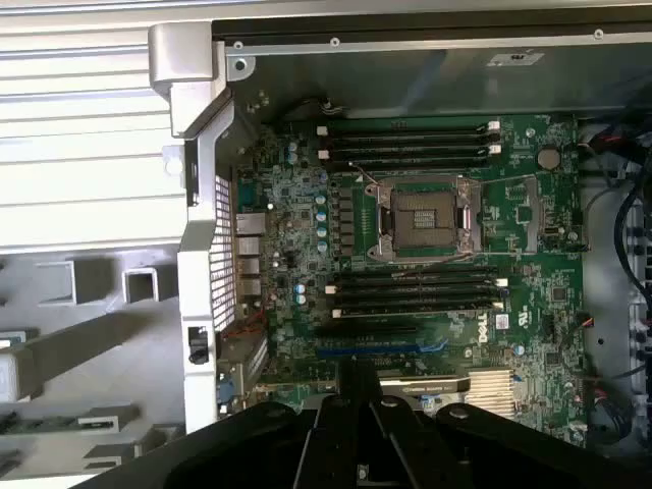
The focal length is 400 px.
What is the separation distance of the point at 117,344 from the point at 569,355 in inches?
16.38

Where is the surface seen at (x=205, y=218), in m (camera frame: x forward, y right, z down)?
(0.223, -0.067, -0.017)

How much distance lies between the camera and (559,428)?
36.8cm

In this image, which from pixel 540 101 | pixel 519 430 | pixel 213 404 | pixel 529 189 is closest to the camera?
pixel 519 430

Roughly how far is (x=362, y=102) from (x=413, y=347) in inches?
8.53

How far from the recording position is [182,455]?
0.082 meters

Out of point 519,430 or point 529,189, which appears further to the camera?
point 529,189

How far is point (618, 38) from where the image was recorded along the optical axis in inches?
8.29

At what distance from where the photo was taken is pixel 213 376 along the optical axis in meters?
0.209

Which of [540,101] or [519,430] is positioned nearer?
[519,430]

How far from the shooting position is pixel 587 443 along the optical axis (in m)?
0.367

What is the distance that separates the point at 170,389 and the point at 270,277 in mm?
142

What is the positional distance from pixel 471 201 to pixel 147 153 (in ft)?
0.985

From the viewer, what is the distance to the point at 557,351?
14.42 inches

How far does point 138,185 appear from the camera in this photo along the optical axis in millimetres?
372

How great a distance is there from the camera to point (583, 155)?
1.201 ft

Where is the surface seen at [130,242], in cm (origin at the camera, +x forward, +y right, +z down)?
(37.2, -18.2, -0.6)

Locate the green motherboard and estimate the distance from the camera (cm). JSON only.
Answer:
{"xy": [530, 326], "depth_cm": 36.6}
